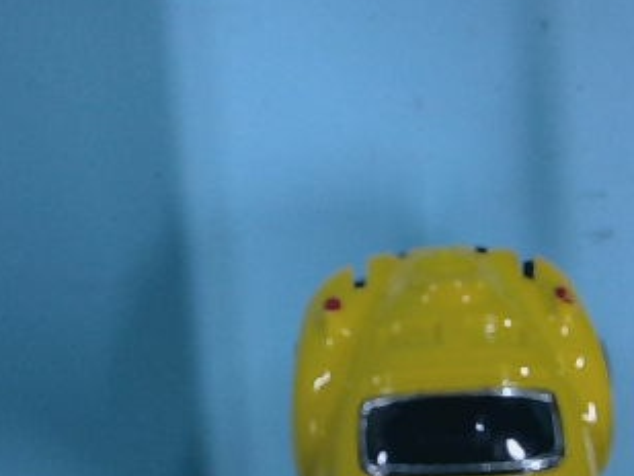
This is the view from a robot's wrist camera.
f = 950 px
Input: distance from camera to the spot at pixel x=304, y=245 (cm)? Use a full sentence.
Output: The distance from the camera to the spot at pixel x=304, y=245 comes out to 17.2 centimeters.
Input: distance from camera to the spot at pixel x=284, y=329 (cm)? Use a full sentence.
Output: The distance from the camera to the spot at pixel x=284, y=329 comes out to 17.5 centimeters.
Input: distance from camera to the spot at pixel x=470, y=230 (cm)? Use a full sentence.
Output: The distance from the camera to the spot at pixel x=470, y=230 comes out to 16.9 centimeters.
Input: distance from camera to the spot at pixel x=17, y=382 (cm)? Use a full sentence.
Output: The distance from the camera to the spot at pixel x=17, y=382 comes out to 18.0 centimeters.
